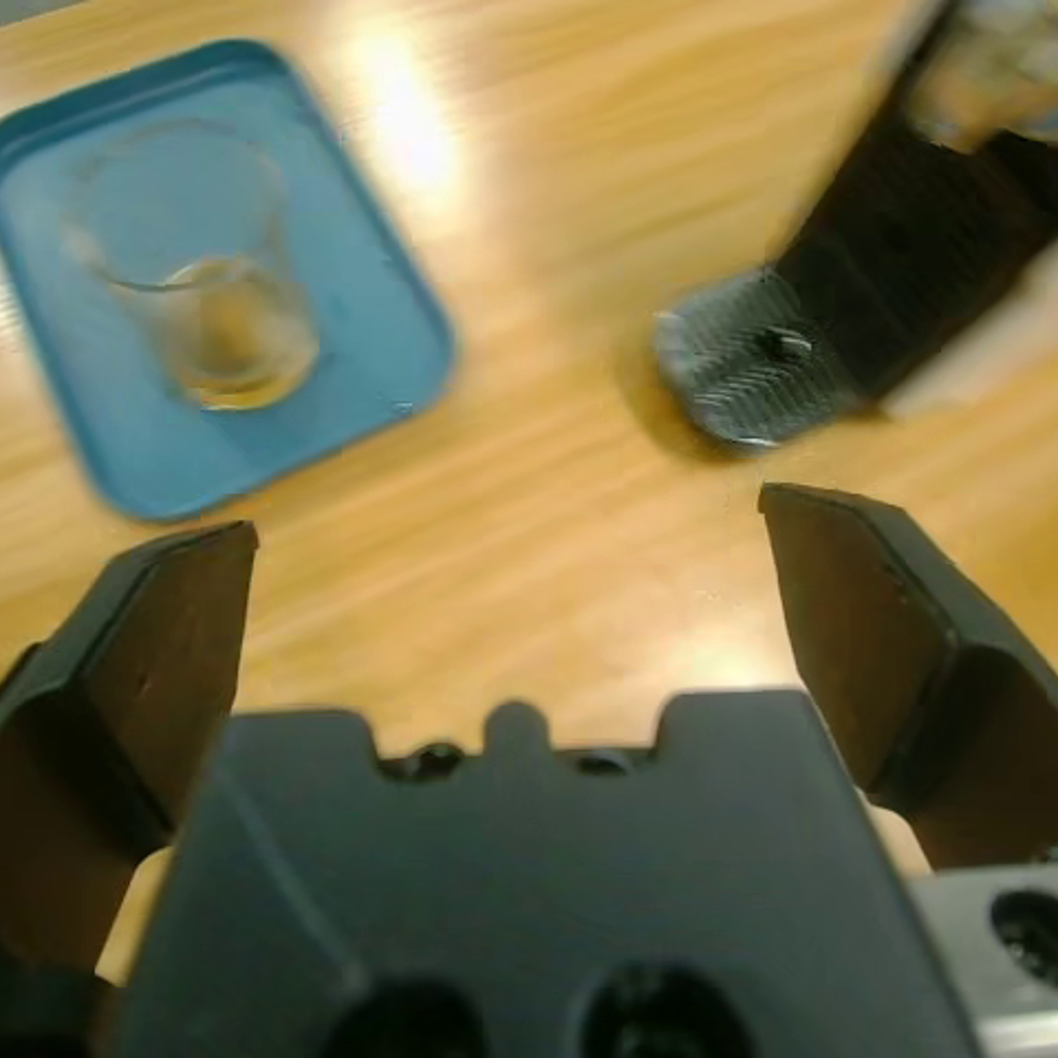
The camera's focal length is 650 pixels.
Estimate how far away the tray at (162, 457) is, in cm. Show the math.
Actual size: about 17.1 cm
Opposite edges: (31, 346), (372, 196)
Size in the image = sqrt((372 - 31)^2 + (346 - 196)^2) = 373 px
Depth = focal length * actual size / size in the image = 650 * 17.1 / 373 = 29.8 cm
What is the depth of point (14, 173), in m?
0.316
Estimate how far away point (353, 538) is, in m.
0.283
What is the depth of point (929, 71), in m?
0.198
